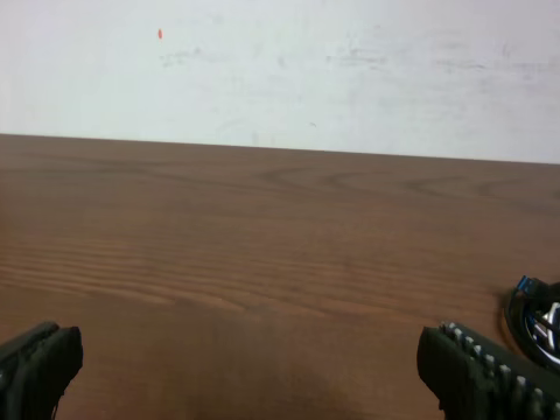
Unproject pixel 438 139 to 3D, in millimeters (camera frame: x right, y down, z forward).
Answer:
(243, -109, 604)

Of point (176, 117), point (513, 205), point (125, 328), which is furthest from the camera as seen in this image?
point (176, 117)

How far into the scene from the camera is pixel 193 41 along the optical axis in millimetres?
539

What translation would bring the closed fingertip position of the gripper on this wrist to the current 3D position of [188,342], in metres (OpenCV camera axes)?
(-0.063, 0.069, 0.195)

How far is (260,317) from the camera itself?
315mm

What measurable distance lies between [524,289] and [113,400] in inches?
13.38

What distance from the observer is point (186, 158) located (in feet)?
1.874

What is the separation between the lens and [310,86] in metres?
0.567

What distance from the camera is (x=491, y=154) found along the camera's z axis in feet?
2.014

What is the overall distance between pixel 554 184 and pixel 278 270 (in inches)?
17.29

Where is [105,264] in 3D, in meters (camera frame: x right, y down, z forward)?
(-0.171, 0.053, 0.359)

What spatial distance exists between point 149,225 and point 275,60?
0.303m

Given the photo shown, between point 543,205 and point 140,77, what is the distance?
0.585 metres

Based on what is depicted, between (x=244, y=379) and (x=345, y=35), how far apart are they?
0.462m

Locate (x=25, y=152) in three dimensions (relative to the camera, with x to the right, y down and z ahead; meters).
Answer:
(-0.401, -0.091, 0.565)

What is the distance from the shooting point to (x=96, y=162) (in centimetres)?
54.5

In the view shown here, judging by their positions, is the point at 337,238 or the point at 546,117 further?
the point at 546,117

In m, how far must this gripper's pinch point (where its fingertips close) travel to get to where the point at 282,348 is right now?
0.210

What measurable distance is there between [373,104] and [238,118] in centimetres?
20.6

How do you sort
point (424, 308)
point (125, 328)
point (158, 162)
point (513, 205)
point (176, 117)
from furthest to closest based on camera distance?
point (176, 117), point (158, 162), point (513, 205), point (424, 308), point (125, 328)

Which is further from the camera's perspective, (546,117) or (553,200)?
(546,117)

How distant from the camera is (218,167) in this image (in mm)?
549

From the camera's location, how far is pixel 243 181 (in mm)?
517

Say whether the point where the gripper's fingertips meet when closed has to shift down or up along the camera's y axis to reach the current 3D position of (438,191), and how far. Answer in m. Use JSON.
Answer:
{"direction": "up", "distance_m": 0.058}

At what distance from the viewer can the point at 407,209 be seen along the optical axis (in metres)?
0.476

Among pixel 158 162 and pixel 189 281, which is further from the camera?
pixel 158 162

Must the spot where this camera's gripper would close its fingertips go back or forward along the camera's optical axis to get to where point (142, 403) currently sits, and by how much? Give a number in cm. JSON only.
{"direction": "forward", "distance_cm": 15.1}
